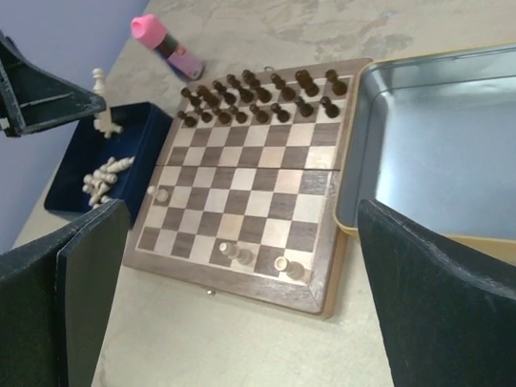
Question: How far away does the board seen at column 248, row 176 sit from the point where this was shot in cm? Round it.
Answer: 49

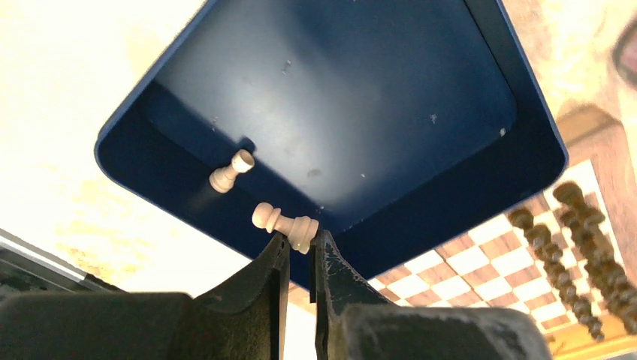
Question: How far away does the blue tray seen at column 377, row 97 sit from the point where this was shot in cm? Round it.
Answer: 20

